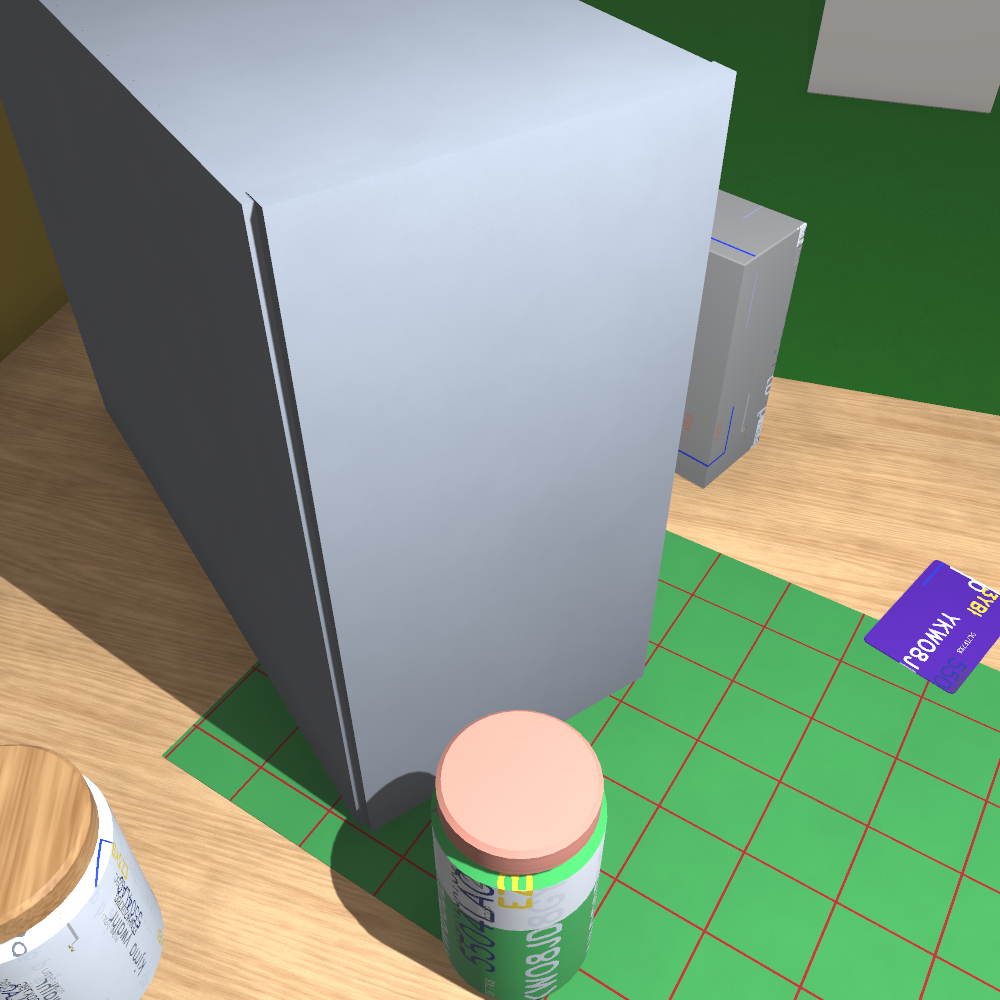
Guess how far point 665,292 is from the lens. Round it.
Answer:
38 cm
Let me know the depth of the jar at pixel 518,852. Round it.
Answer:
35 cm
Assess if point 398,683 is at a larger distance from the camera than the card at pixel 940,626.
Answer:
no
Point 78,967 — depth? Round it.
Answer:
38 cm
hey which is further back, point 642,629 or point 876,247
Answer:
point 876,247
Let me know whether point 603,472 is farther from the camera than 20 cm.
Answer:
yes
